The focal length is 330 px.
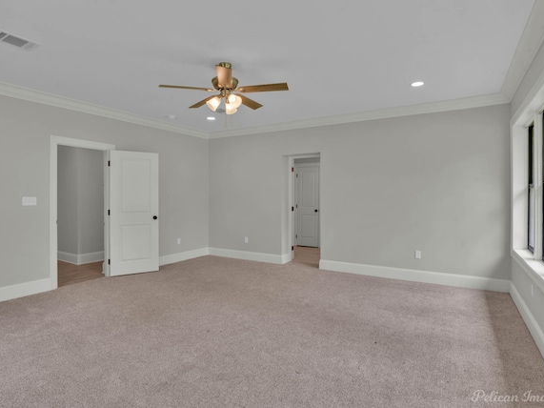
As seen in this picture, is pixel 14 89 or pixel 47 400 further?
pixel 14 89

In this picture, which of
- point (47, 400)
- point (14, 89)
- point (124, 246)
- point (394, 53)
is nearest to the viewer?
point (47, 400)

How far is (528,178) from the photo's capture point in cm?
391

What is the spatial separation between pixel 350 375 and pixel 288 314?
4.13 feet

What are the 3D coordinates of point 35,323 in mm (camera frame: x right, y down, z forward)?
(-2369, 1199, 3275)

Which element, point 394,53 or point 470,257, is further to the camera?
point 470,257

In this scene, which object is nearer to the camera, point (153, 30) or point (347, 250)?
point (153, 30)

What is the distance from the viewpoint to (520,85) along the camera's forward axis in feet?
11.8

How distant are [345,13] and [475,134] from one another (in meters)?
3.07

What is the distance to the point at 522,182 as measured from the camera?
396cm

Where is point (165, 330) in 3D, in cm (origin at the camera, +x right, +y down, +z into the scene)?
(-102, 120, 311)

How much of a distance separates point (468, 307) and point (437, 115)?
2.64m

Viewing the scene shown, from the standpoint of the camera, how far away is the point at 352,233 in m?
5.39

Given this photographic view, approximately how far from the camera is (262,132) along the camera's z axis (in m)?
6.28

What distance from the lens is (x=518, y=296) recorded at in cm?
367

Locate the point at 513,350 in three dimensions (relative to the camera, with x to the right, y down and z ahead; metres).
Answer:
(2.00, 1.21, 2.69)

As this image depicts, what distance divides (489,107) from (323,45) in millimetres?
2862

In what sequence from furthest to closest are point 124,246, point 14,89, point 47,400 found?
1. point 124,246
2. point 14,89
3. point 47,400

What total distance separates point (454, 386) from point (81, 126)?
5.34 metres

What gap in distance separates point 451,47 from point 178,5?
2.37 meters

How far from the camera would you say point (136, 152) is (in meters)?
5.41

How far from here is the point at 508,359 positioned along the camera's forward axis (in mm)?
2548

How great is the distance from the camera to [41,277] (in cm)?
437
